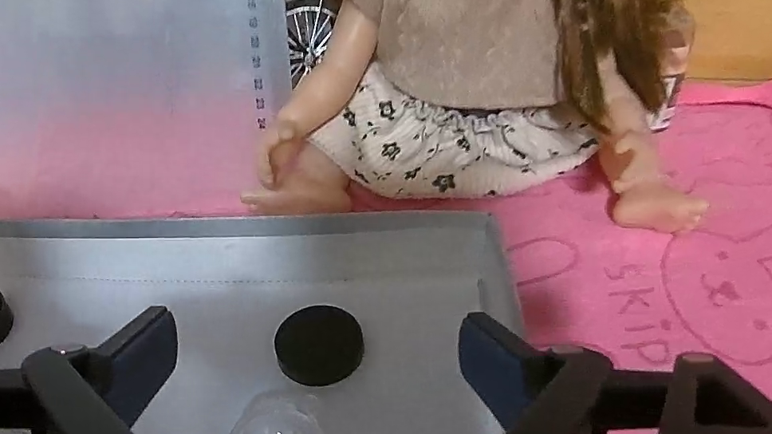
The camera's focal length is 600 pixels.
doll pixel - (478,1)
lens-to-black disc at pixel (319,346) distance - 0.216 metres
